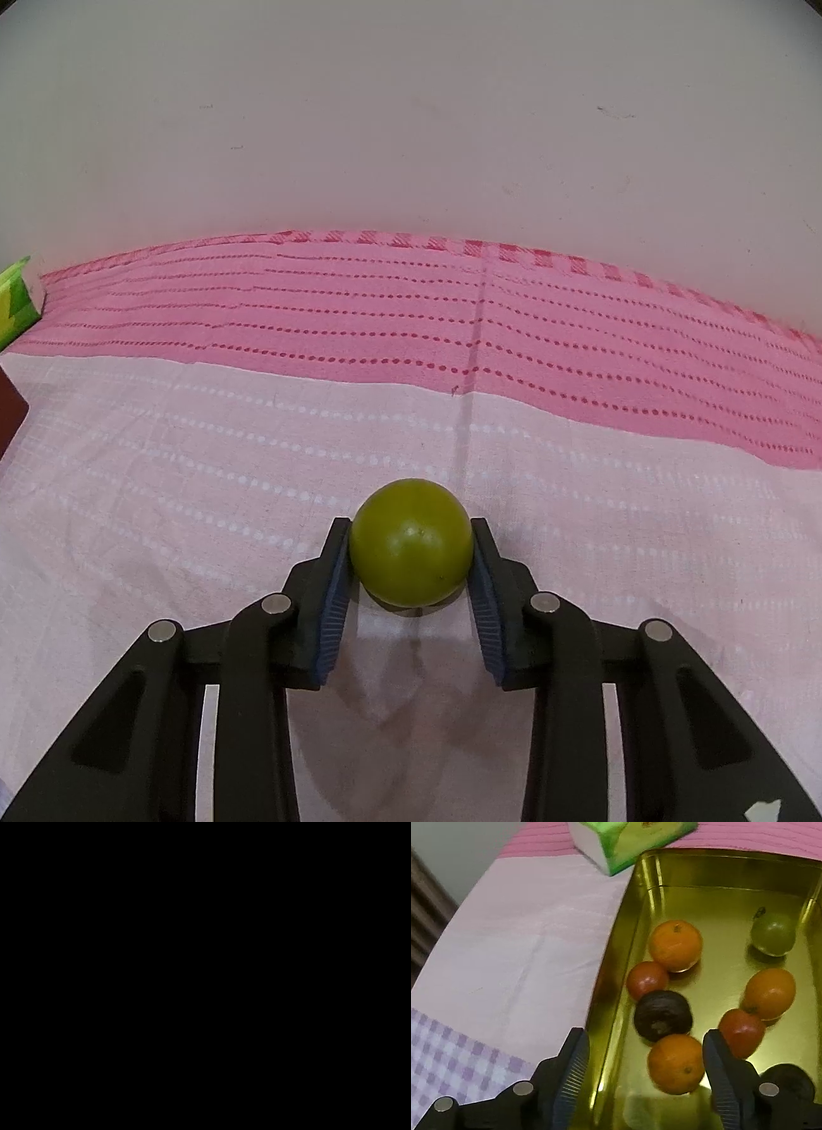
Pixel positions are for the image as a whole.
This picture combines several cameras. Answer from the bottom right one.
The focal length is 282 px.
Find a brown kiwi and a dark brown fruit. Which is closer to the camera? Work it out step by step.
Brown kiwi: at (789, 1078), depth ≈ 13.6 cm
Dark brown fruit: at (662, 1015), depth ≈ 16.9 cm
Compare the depths: 13.6 < 16.9
Closer to the camera: brown kiwi
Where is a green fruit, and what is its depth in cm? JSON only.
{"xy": [773, 934], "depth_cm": 19.1}
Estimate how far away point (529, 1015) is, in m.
0.217
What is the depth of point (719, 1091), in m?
0.086
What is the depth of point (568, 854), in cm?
33.0
